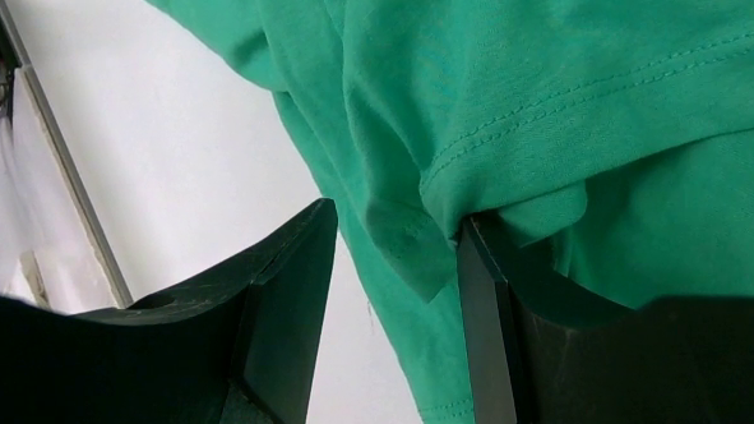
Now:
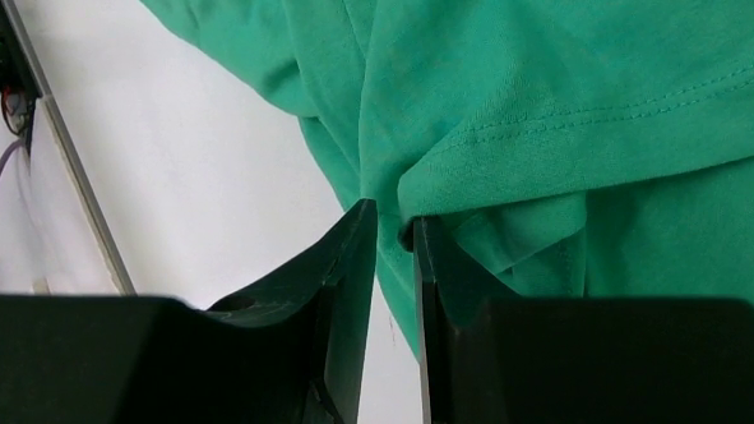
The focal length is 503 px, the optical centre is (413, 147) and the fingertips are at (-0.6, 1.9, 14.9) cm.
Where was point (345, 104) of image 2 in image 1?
[315, 79]
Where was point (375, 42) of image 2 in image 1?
[351, 14]
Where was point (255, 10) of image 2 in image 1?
out of view
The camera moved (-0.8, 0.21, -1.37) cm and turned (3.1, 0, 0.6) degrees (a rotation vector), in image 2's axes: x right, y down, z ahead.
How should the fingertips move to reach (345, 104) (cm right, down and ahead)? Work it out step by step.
Match in image 1: (315, 79)
Lens distortion: small
Without the rotation = (315, 79) rotated by (-3.1, 0, -0.6) degrees = (315, 108)
Disparity in x = 315 - 345 = -30 px
Pixels from centre = 315 - 413 = -98 px
Depth = (focal length * move right - pixels from centre * move ahead) / disparity = (503 * (-0.8) - (-98) * (-1.37)) / (-30) = (-402.4 - 134.26) / (-30) = -536.66 / (-30) = 17.9 cm
Right of the camera = (x - centre x) * depth / focal length = (345 - 413) * 17.9 / 503 = -2.4 cm
Down from the camera = (y - centre y) * depth / focal length = (104 - 147) * 17.9 / 503 = -1.5 cm
From the fingertips = (right, down, depth) - fingertips = (-2.4, -1.5, 17.9) - (-0.6, 1.9, 14.9) = (-1.8, -3.4, 3.0) cm
Between the fingers? no
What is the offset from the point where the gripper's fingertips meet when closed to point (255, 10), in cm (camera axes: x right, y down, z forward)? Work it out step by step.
Match in image 1: out of view, so can't triangulate
Depth by eye ~ 21.2 cm
Right of the camera = (x - centre x) * depth / focal length = (255 - 413) * 21.2 / 503 = -6.7 cm
Down from the camera = (y - centre y) * depth / focal length = (10 - 147) * 21.2 / 503 = -5.8 cm
From the fingertips = (right, down, depth) - fingertips = (-6.7, -5.8, 21.2) - (-0.6, 1.9, 14.9) = (-6.1, -7.7, 6.3) cm
Between the fingers? no
